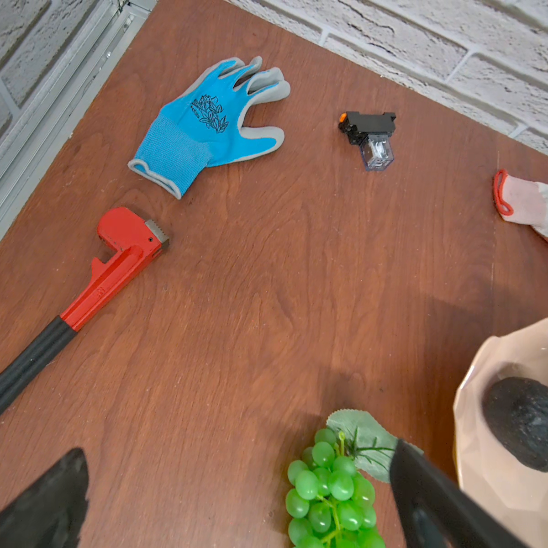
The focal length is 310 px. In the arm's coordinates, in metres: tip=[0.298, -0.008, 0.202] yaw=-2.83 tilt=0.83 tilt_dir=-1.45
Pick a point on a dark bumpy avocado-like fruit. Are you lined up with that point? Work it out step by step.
Dark bumpy avocado-like fruit: pixel (526, 423)
Spot straight below the gripper: (200, 416)
Error right in the image ≈ 0.284 m
Error up in the image ≈ -0.008 m
Image right, in the arm's axes = (cos(yaw), sin(yaw)) = (cos(-2.83), sin(-2.83)) = (-0.952, -0.307)
Image up, in the arm's axes = (-sin(yaw), cos(yaw)) = (0.307, -0.952)
Move = error right × image right + error up × image up = 0.284 × (-0.952, -0.307) + (-0.008) × (0.307, -0.952) = (-0.273, -0.080) m
New position = tip + move = (0.298, -0.008) + (-0.273, -0.080) = (0.025, -0.088) m
Distance to move = √((-0.273)² + (-0.080)²) = 0.284 m
Lined up (within 0.02 m)? 0.284 ≥ 0.02, so no
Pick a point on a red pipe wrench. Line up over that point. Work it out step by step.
Red pipe wrench: pixel (94, 293)
Spot straight below the gripper: (200, 416)
Error right in the image ≈ -0.100 m
Error up in the image ≈ 0.098 m
Image right, in the arm's axes = (cos(yaw), sin(yaw)) = (cos(-2.83), sin(-2.83)) = (-0.952, -0.307)
Image up, in the arm's axes = (-sin(yaw), cos(yaw)) = (0.307, -0.952)
Move = error right × image right + error up × image up = -0.100 × (-0.952, -0.307) + 0.098 × (0.307, -0.952) = (0.125, -0.063) m
New position = tip + move = (0.298, -0.008) + (0.125, -0.063) = (0.423, -0.071) m
Distance to move = √(0.125² + (-0.063)²) = 0.140 m
Lined up to begin with (within 0.02 m)? 0.140 ≥ 0.02, so no
